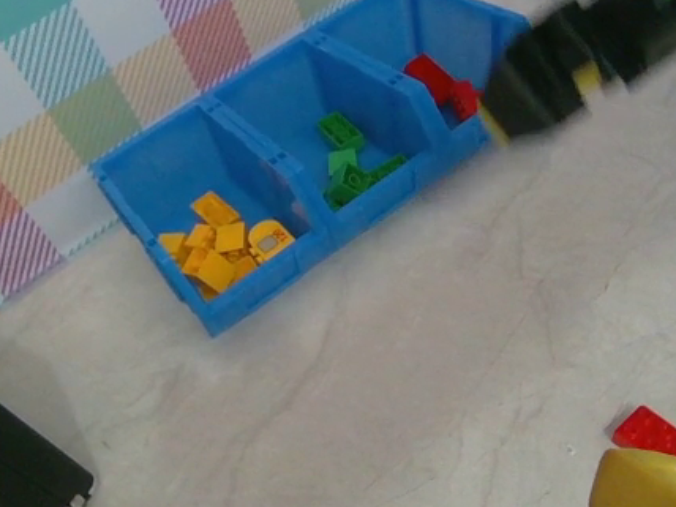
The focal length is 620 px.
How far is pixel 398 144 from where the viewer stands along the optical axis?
70.1 centimetres

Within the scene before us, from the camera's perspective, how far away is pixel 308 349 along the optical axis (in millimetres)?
594

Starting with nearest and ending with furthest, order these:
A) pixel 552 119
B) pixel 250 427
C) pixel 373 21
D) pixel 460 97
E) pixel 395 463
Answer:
pixel 552 119, pixel 395 463, pixel 250 427, pixel 460 97, pixel 373 21

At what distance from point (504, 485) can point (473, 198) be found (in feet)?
0.994

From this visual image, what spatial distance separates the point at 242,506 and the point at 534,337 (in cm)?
28.7

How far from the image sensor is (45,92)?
66.1 centimetres

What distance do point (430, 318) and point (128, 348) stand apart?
313 millimetres

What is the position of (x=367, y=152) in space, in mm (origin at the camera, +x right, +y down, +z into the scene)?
(34, -121, 747)

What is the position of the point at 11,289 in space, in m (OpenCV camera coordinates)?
(-0.414, 0.046, 0.749)

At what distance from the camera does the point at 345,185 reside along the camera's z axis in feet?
2.160

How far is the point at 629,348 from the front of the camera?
533mm

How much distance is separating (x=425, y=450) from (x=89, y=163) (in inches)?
20.32

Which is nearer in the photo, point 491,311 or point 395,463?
point 395,463

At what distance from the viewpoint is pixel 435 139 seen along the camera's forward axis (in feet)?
2.121

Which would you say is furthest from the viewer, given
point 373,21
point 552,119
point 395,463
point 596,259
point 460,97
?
point 373,21

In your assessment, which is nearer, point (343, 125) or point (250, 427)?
point (250, 427)

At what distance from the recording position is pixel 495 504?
0.474 metres

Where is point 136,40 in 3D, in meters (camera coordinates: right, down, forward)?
(-0.235, -0.249, 0.701)

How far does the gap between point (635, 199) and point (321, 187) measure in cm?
32.3

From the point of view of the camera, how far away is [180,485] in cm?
52.9

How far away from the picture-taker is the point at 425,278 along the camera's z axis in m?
0.620

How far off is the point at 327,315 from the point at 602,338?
243mm

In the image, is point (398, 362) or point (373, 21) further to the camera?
point (373, 21)
